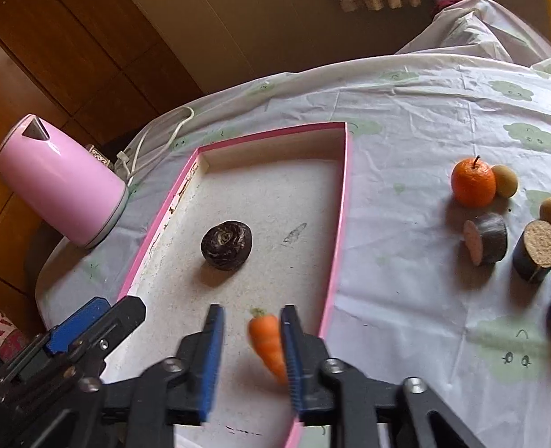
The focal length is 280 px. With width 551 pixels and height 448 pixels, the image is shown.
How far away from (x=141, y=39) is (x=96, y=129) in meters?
0.624

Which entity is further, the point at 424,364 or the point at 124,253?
the point at 124,253

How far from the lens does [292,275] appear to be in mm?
203

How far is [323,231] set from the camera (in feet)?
0.707

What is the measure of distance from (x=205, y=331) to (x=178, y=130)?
41.0 cm

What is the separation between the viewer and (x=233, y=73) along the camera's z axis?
141.0 centimetres

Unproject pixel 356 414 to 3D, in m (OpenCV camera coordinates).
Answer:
(0.022, 0.047, 0.055)

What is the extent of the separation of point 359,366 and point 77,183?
0.421 metres

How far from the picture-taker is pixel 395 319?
0.156 meters

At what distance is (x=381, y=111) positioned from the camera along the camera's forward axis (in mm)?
279

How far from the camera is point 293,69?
4.087 ft

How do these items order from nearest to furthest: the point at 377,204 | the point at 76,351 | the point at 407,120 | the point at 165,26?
the point at 76,351, the point at 377,204, the point at 407,120, the point at 165,26

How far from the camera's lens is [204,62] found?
1.401 metres

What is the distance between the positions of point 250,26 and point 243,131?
3.738ft

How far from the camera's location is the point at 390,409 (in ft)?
0.205

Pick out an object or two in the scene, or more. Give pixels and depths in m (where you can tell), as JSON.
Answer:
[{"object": "tray", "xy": [335, 242]}, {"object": "small orange carrot", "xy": [268, 344], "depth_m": 0.147}]

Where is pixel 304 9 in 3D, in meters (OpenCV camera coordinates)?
(0.153, -0.936, 0.924)

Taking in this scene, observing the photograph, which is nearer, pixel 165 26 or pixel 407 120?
pixel 407 120
